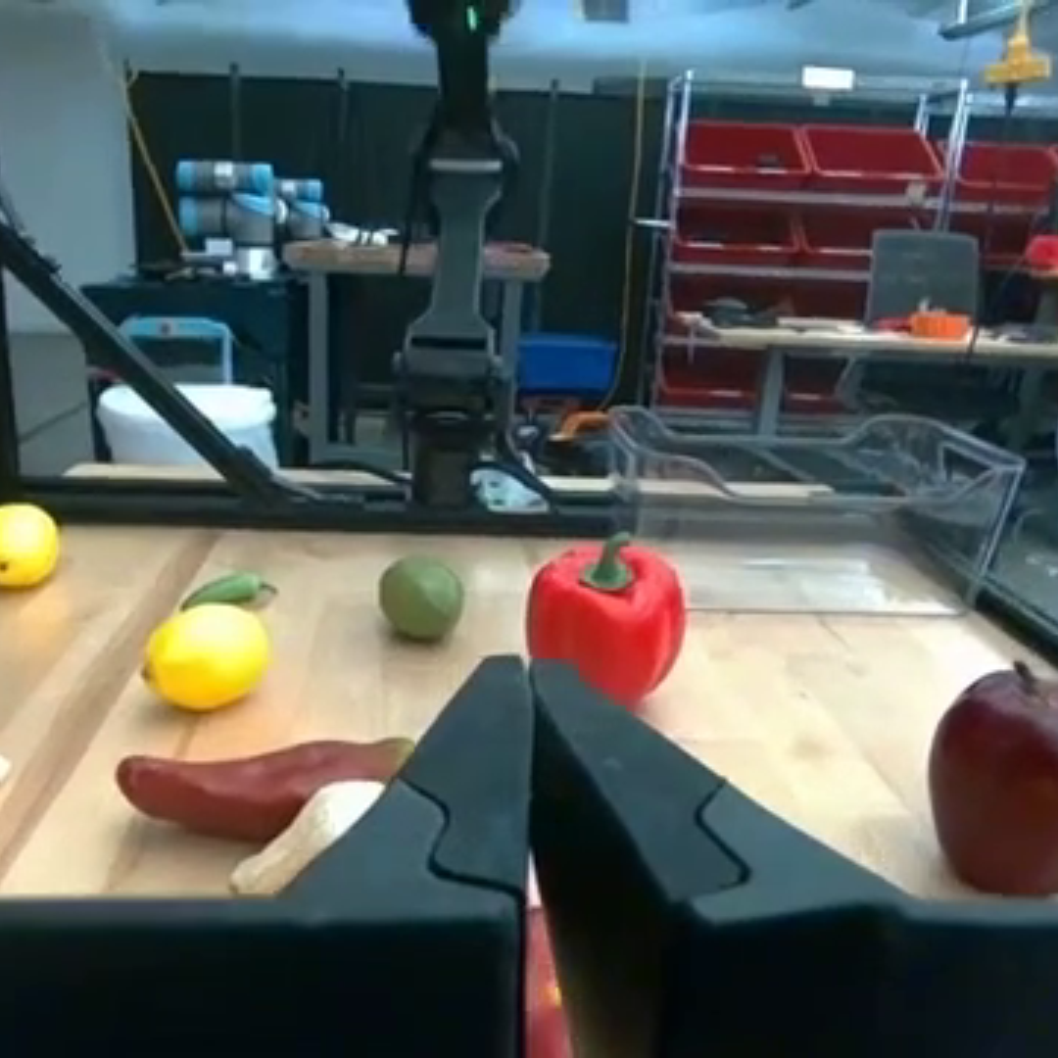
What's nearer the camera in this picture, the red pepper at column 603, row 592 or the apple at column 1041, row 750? Should be the apple.
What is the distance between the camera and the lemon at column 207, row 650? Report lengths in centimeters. I'd say 47 centimeters.
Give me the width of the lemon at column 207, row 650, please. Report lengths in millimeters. About 60 millimeters, judging by the image.
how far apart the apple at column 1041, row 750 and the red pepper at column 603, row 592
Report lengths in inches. I get 8 inches.
